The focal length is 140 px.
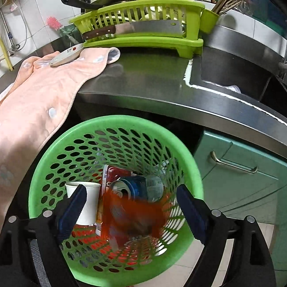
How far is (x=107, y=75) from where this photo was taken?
281 mm

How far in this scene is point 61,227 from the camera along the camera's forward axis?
5.8 centimetres

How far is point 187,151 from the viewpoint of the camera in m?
0.185

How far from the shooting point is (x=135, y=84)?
0.247m

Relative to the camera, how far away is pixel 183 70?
0.903 feet

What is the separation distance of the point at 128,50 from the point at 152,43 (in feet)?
0.367

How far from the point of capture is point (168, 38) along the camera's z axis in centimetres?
27.0

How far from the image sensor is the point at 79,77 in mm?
271

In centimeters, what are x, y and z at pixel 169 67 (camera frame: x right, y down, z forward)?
(6.5, -18.0, 28.4)

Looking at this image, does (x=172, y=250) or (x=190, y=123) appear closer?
(x=172, y=250)

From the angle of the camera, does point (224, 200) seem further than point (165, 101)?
Yes

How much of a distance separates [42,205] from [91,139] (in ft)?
0.527

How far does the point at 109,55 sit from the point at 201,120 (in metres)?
0.296

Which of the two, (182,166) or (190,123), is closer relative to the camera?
(182,166)

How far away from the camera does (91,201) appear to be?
0.766 ft

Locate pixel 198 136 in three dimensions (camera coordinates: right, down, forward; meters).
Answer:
(0.114, -0.016, 0.268)

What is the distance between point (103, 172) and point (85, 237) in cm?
15.5
